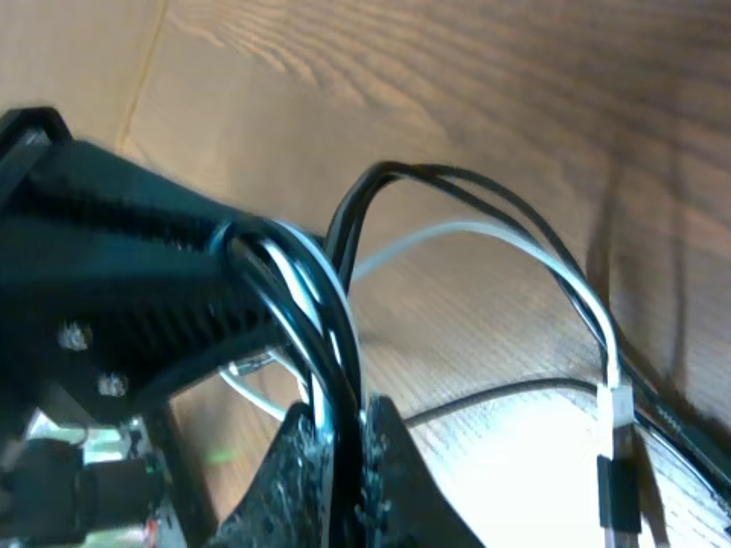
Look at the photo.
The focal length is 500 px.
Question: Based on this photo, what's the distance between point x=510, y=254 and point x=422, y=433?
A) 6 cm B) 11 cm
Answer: B

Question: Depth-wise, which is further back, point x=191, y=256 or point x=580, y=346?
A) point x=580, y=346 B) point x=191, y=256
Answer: A

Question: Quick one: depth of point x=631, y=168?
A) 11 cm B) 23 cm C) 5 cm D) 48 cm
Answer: B

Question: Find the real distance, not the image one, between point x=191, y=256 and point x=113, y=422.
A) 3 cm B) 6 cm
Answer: B

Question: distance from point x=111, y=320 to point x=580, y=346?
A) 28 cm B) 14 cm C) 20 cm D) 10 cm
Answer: C

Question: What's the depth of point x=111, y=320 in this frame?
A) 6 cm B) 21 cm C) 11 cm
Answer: C

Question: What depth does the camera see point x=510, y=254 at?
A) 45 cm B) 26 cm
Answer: B

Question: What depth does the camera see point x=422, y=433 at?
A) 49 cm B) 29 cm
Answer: B

